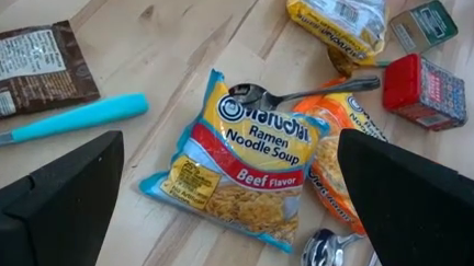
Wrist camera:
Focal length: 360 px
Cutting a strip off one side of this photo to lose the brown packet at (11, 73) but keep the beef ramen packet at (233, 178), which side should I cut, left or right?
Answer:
Left
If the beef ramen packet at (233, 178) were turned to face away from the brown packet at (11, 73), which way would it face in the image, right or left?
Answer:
Right
